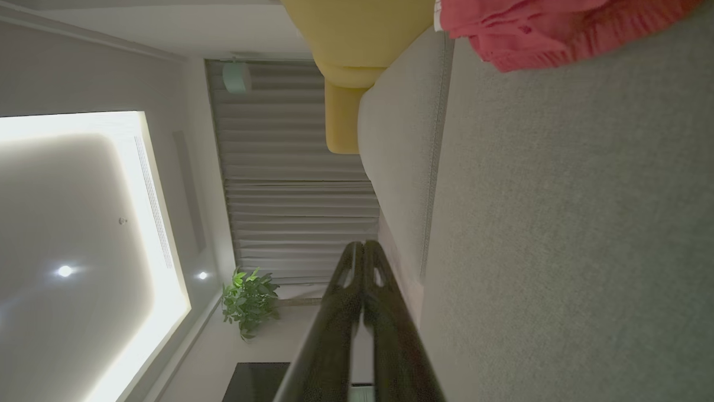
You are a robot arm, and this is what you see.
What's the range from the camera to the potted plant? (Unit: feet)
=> approximately 10.8 ft
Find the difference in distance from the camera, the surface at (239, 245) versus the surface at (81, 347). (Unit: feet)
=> approximately 7.1 ft
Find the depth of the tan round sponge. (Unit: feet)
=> not in this picture
